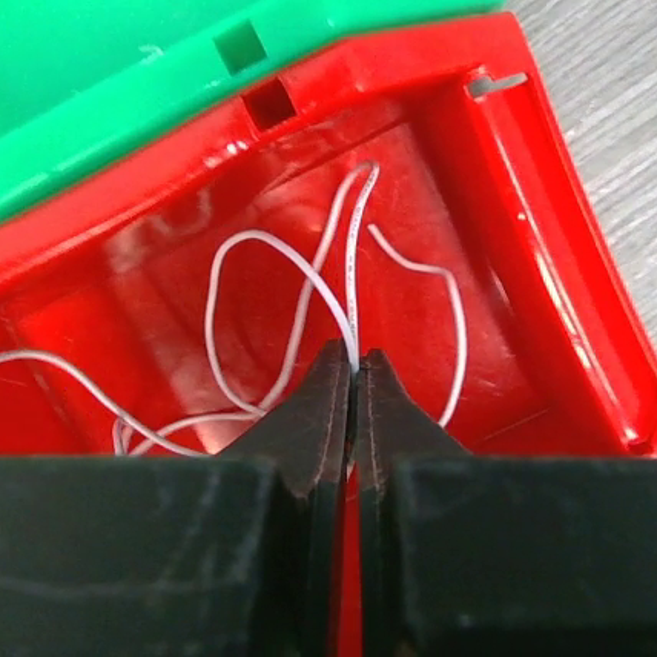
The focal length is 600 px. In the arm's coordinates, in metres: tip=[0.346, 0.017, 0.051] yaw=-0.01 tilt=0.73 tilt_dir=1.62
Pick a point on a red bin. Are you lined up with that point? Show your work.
Red bin: at (608, 336)
Going straight down, the gripper lands at: (353, 360)
Gap right in the picture ≈ 0.062 m
Gap up in the picture ≈ 0.008 m
Picture right, in the arm's axes = (cos(yaw), sin(yaw)) = (cos(-0.01), sin(-0.01)) = (1.000, -0.010)
Picture up, in the arm's axes = (-sin(yaw), cos(yaw)) = (0.010, 1.000)
Move = gap right · picture right + gap up · picture up = 0.062 · (1.000, -0.010) + 0.008 · (0.010, 1.000) = (0.062, 0.007) m
New position = tip + move = (0.346, 0.017) + (0.062, 0.007) = (0.408, 0.024) m
Length of the move = √(0.062² + 0.007²) = 0.062 m
Lined up (within 0.02 m)? 0.062 ≥ 0.02, so no
